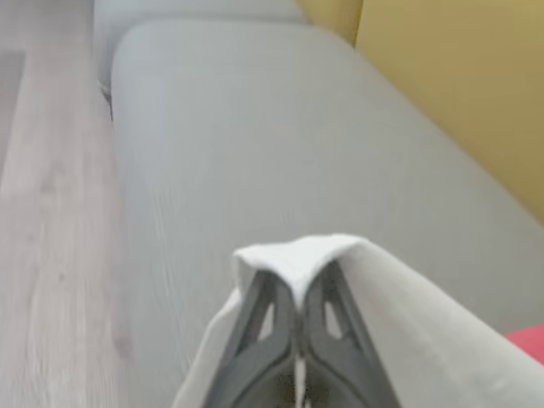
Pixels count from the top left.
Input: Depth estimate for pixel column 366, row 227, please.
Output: Approximately 68.6 centimeters.
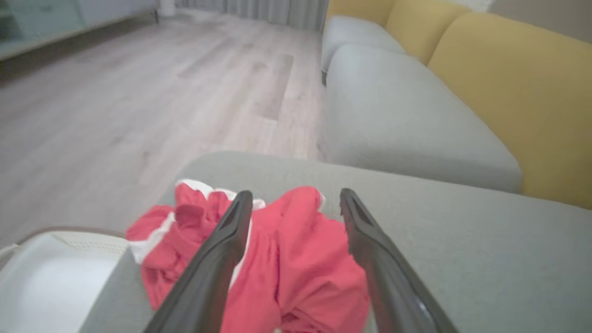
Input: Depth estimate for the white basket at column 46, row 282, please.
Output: Approximately 47.0 centimeters.
